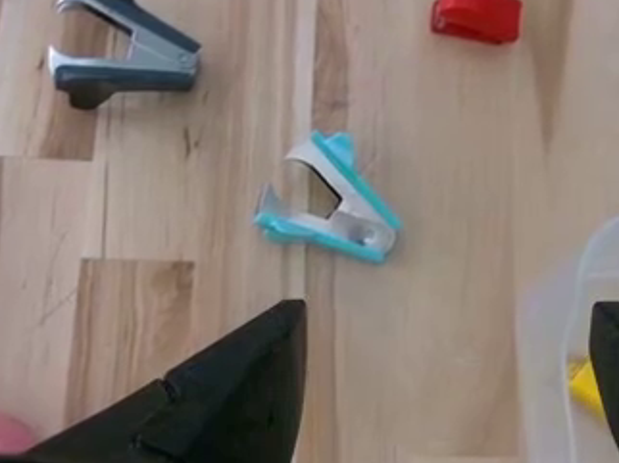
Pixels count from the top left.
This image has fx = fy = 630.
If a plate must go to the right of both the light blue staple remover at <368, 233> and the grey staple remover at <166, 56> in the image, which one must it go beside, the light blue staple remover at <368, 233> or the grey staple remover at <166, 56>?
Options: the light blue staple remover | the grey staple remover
the light blue staple remover

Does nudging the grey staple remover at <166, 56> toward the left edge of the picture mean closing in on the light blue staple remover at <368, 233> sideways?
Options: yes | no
no

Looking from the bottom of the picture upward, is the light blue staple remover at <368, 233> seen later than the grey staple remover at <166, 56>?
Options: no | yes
no

